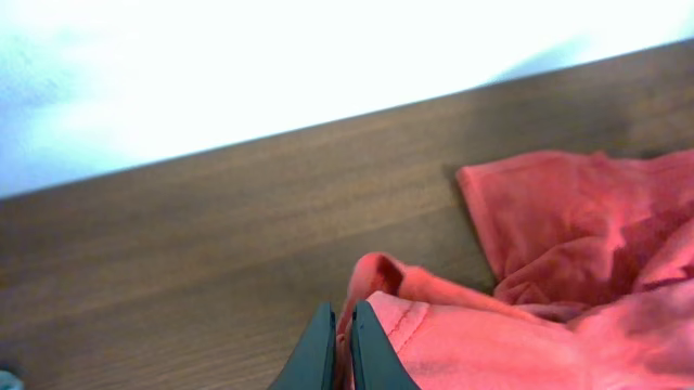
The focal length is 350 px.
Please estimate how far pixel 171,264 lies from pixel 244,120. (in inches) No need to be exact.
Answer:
7 inches.
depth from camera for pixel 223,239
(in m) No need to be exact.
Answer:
0.37 meters.
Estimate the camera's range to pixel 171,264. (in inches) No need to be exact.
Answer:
14 inches.
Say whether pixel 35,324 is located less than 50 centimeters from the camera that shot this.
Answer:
Yes.
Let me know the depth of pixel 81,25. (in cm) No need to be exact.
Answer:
25 centimeters.
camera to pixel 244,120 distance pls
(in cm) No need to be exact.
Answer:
39 centimeters.
